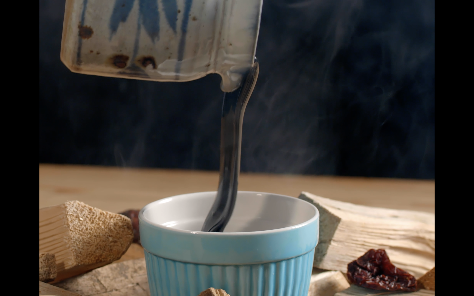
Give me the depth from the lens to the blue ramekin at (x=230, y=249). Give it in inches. Roughly 11.2 inches from the viewpoint.
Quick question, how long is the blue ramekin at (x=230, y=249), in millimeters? Estimated 82 millimeters.
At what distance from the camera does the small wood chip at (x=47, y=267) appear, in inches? Its depth is about 13.8 inches.
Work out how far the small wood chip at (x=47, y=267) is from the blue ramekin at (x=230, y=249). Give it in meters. It comes to 0.127 meters.
